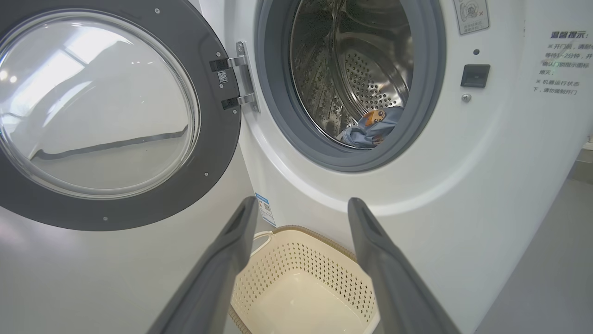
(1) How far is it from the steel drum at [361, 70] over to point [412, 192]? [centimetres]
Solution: approx 47.6 cm
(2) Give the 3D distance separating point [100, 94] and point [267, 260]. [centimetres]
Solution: It comes to 45.5 cm.
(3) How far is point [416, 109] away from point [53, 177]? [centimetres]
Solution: Looks like 55.9 cm.
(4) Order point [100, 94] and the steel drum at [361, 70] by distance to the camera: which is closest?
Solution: Going with point [100, 94].
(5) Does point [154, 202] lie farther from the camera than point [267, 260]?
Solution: No
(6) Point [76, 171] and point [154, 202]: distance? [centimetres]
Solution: 13.5 cm or so.
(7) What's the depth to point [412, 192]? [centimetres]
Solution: It's about 33.0 cm away.
